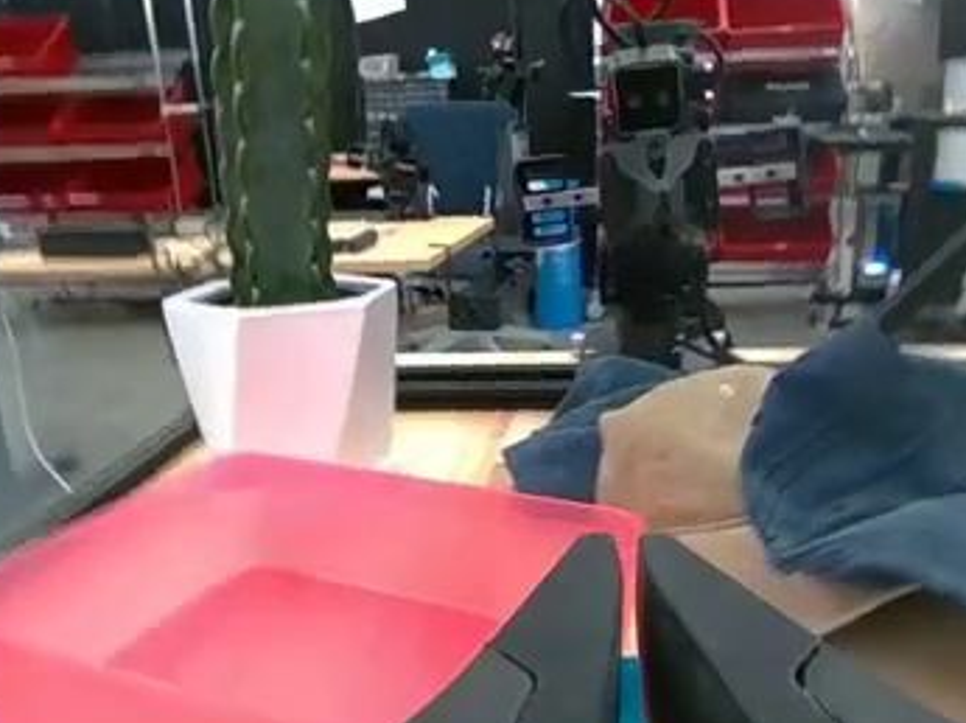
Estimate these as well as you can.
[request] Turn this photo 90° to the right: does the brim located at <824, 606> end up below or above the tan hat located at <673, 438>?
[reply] below
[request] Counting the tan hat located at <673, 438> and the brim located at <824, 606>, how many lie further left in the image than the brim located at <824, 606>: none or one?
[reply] one
